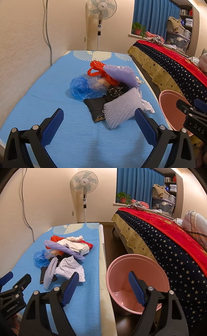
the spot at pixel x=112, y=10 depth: 0.950 m
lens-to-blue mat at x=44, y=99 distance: 0.224 m
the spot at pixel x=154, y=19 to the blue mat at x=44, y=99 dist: 2.714 m
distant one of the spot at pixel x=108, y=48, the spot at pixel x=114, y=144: the spot at pixel x=108, y=48
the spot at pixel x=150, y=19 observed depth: 1.633 m
